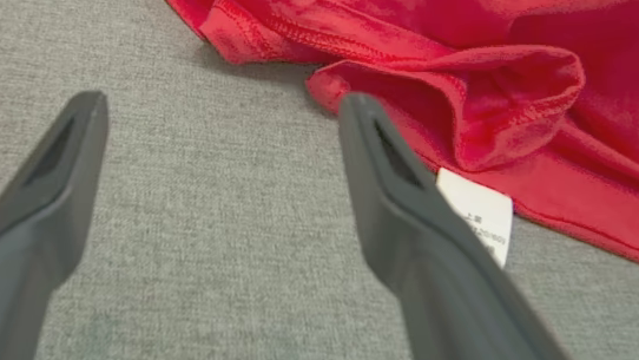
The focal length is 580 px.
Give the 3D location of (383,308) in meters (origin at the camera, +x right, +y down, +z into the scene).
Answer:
(0.017, 0.036, 0.182)

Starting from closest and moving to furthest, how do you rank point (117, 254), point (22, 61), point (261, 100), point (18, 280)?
point (18, 280)
point (117, 254)
point (22, 61)
point (261, 100)

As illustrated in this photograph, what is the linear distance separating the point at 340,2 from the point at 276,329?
0.11 metres

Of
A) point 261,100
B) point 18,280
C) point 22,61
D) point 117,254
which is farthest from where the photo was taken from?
point 261,100

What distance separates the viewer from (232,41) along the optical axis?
0.665 ft

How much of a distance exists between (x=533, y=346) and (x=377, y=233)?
0.98 inches

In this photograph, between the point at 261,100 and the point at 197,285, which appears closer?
the point at 197,285

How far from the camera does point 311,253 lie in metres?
0.18

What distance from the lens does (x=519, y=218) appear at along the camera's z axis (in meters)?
0.22

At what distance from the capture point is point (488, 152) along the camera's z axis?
0.22 m

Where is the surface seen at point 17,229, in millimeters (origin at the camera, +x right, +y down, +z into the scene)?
(-39, 7, 71)

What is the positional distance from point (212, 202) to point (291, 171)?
0.104ft

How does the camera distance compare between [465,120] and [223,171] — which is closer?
[223,171]

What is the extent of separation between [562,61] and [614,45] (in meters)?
0.03

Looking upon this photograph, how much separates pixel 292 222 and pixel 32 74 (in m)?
0.10

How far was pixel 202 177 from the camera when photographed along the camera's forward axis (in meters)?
0.18

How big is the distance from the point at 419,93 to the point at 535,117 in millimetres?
40

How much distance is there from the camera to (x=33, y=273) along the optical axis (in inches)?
2.81

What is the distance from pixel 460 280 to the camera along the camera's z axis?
7.6 cm

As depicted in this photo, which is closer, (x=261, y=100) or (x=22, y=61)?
(x=22, y=61)

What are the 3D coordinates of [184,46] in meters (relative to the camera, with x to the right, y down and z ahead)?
(-0.052, -0.052, 0.217)

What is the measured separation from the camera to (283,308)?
17.0cm

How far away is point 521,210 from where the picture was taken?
0.22 meters
